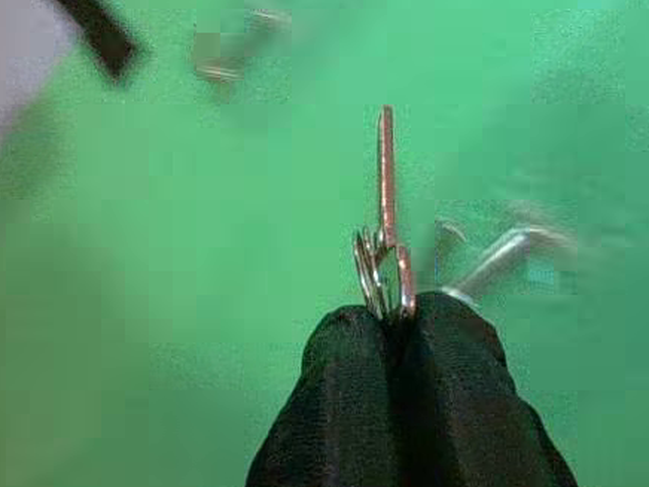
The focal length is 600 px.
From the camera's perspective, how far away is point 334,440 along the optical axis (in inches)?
2.53

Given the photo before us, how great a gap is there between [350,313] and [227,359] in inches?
2.49

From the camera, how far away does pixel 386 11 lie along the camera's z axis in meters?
0.15

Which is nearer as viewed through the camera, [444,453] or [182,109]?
[444,453]

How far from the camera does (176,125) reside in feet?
0.60

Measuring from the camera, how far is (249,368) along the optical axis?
0.14m

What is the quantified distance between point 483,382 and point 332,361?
0.062 ft

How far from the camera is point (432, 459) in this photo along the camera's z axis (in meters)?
0.07

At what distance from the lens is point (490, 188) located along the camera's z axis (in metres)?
0.12

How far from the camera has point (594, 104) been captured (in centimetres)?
11.4

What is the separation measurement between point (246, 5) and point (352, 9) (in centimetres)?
4.0

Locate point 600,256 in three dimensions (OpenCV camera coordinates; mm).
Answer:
(49, 2, 106)

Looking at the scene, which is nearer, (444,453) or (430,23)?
(444,453)

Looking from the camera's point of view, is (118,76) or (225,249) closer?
(225,249)

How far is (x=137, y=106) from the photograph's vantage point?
0.20m

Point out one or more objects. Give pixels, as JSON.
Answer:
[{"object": "key", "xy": [383, 189]}]

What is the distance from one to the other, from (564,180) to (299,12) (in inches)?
3.53

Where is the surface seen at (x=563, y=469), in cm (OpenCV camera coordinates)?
(2.7, 2.6, 6.7)
